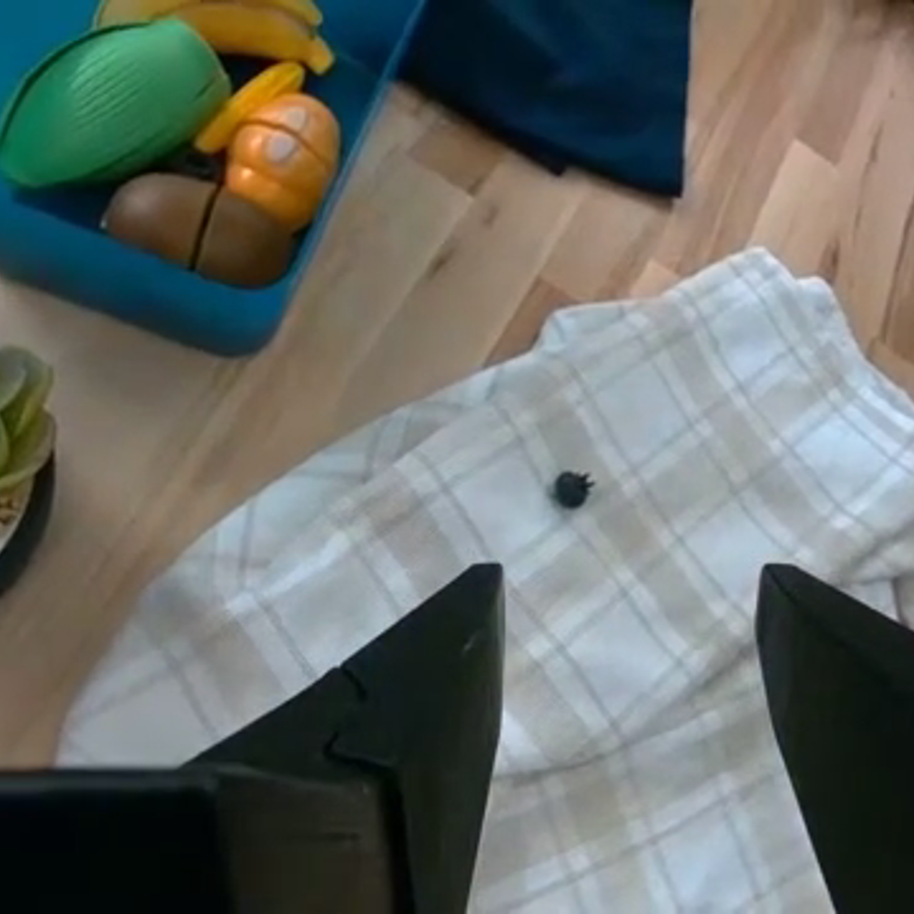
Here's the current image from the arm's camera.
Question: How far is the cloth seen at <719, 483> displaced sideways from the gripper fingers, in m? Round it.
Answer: 0.06 metres right

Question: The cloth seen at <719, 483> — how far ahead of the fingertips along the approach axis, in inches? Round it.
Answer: 10 inches

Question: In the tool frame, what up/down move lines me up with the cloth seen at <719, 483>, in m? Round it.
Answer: 0.08 metres down

